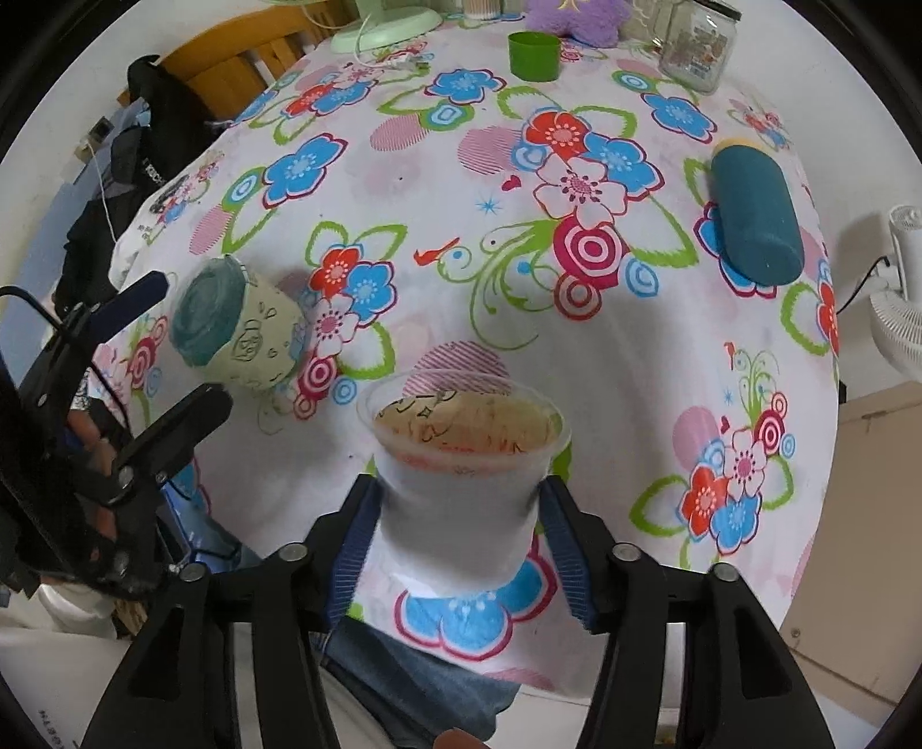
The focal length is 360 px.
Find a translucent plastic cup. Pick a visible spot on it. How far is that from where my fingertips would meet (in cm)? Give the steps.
Where the fingertips would meet: pixel (461, 491), depth ≈ 12.9 cm
Translucent plastic cup: pixel (439, 521), depth ≈ 10.8 cm
Forward = object depth - fingertip depth = 10.8 - 12.9 = -2.1 cm
Right of the fingertips ≈ -0.7 cm
Down from the fingertips ≈ 0.4 cm
Total distance = √(forward² + right² + down²) = √((-2.1)² + (-0.7)² + 0.4²) = 2.2 cm
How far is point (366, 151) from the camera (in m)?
0.241
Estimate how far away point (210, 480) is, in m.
0.200
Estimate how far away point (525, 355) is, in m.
0.190
